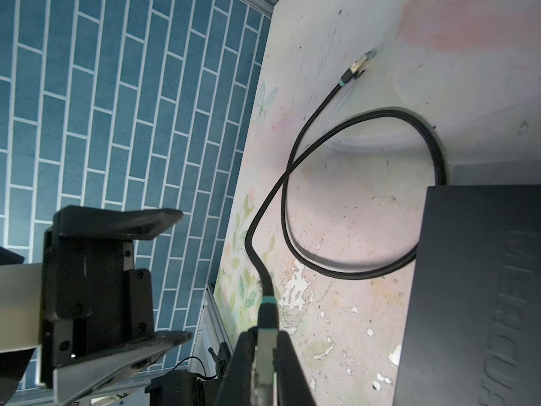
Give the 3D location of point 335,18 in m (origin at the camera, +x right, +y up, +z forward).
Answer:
(0.092, 0.245, 0.339)

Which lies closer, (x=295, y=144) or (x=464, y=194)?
(x=464, y=194)

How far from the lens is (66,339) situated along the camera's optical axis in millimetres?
127

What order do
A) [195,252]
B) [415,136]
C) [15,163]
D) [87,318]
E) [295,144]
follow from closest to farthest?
[87,318]
[415,136]
[295,144]
[15,163]
[195,252]

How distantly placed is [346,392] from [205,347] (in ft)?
1.70

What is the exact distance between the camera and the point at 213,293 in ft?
2.09

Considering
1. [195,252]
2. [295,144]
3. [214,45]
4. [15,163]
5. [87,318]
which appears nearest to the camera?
[87,318]

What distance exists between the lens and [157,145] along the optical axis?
55.3 cm

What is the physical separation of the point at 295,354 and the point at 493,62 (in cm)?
22.6

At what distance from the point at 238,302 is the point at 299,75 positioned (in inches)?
16.83

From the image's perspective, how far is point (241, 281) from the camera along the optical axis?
0.49 meters

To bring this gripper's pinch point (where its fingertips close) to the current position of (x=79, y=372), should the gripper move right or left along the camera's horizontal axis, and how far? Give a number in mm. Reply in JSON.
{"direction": "left", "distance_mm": 107}

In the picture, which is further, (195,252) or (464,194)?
(195,252)

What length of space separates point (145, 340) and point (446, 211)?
0.727 feet

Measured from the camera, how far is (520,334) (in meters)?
0.12

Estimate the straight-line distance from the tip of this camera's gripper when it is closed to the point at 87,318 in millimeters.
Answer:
124

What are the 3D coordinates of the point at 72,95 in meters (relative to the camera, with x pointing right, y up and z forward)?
(-0.407, 0.206, 0.461)

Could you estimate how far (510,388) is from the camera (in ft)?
0.39

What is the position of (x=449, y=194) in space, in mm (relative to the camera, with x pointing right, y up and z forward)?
(119, 5, 157)

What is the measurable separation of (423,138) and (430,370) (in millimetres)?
166

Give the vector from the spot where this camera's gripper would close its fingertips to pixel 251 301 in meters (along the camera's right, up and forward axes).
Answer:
(-0.033, -0.125, 0.341)

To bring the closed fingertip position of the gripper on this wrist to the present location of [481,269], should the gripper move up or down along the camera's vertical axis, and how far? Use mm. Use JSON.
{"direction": "up", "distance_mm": 18}

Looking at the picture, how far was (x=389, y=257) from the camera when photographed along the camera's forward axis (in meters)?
0.21

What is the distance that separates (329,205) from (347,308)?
113 millimetres

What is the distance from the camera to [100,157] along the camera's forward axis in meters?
0.50

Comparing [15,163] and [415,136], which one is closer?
[415,136]

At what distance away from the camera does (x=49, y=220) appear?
48.3 cm
